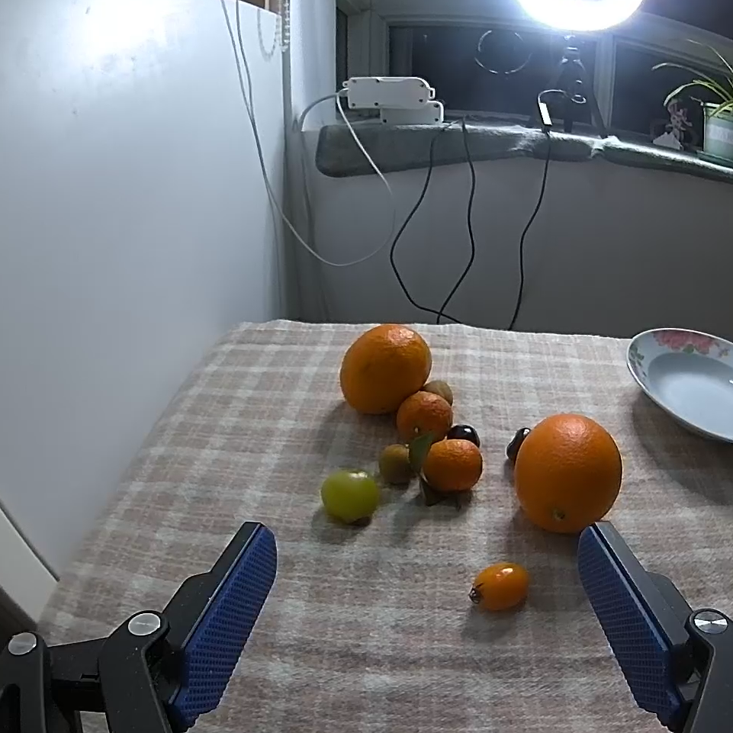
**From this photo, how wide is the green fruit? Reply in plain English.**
Looks like 0.036 m.

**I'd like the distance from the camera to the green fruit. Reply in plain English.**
Approximately 0.270 m.

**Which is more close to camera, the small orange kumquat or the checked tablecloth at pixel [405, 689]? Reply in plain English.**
The checked tablecloth is the nearer one.

